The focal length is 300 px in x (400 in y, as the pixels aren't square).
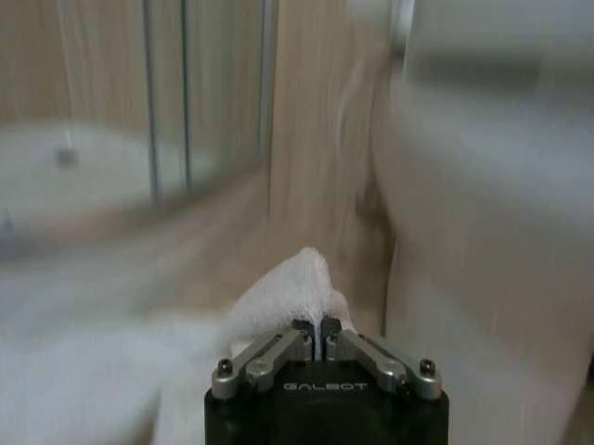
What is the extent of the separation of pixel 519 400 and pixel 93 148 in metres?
1.23

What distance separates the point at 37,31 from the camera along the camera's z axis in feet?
3.33

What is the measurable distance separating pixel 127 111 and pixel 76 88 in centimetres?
22.2

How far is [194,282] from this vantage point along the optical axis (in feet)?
2.27

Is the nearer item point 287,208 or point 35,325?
point 35,325

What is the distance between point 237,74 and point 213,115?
119 mm

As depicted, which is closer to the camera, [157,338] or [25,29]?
[157,338]

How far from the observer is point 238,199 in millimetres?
848

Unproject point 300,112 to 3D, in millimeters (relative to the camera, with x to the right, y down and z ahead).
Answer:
(-9, -260, 883)

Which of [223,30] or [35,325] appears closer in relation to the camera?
[35,325]

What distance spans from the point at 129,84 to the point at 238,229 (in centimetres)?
57.3

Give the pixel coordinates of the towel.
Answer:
(289, 288)

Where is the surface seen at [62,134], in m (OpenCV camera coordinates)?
(-0.855, -0.256, 1.054)

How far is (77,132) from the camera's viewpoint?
108.0cm

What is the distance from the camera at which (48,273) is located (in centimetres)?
46.8

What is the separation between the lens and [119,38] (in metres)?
0.98

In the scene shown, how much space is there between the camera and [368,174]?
0.87 metres

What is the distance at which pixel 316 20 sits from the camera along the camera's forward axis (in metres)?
0.81
